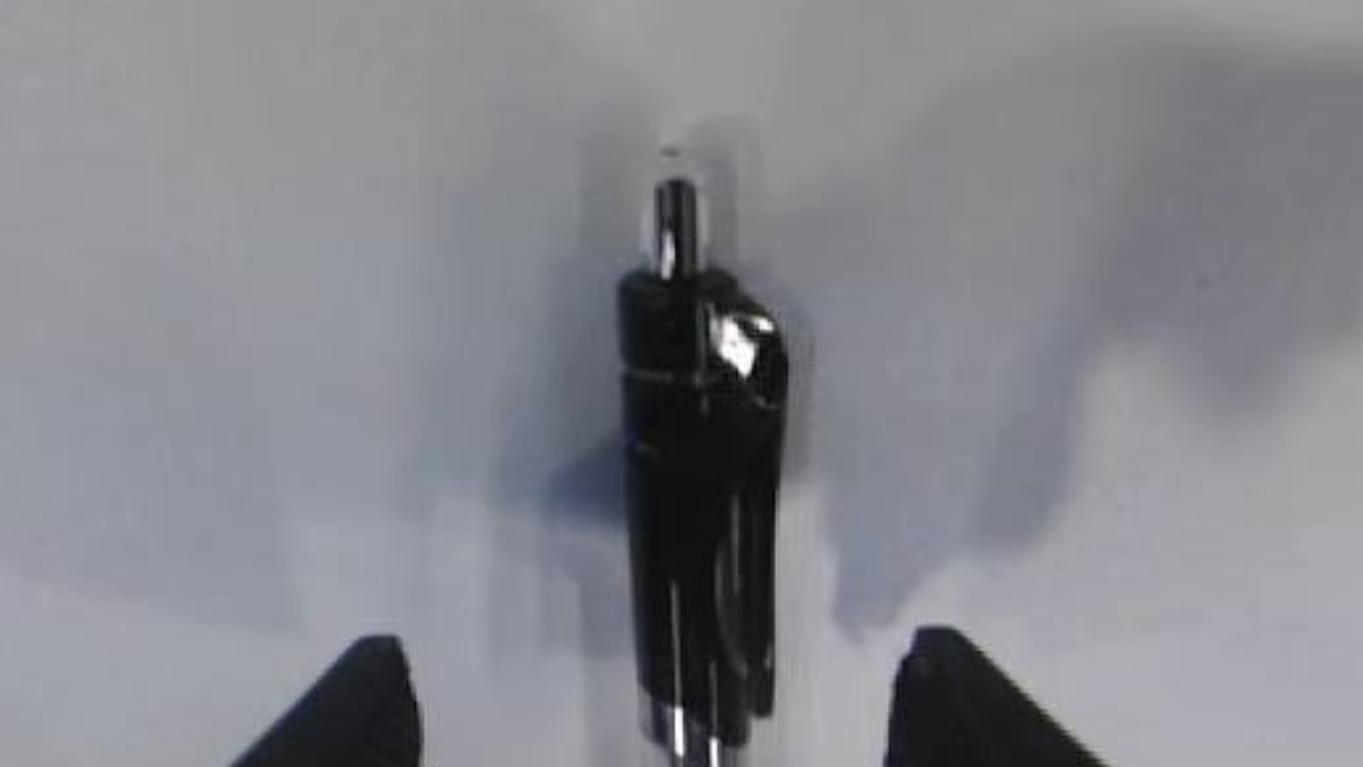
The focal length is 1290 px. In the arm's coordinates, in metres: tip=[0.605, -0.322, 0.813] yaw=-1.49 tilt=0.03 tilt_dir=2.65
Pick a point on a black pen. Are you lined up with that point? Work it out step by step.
Black pen: pixel (702, 607)
Going straight down, the gripper lands at: (646, 628)
Gap right in the image: about 0.005 m
Gap up in the image: about 0.003 m
Image right, in the arm's axes = (cos(yaw), sin(yaw)) = (cos(-1.49), sin(-1.49)) = (0.081, -0.997)
Image up, in the arm's axes = (-sin(yaw), cos(yaw)) = (0.997, 0.081)
Move = gap right * image right + gap up * image up = 0.005 * (0.081, -0.997) + 0.003 * (0.997, 0.081) = (0.003, -0.005) m
New position = tip + move = (0.605, -0.322) + (0.003, -0.005) = (0.608, -0.327) m
Distance to move = sqrt(0.003^2 + (-0.005)^2) = 0.006 m
Lined up (within 0.02 m)? 0.006 < 0.02, so yes
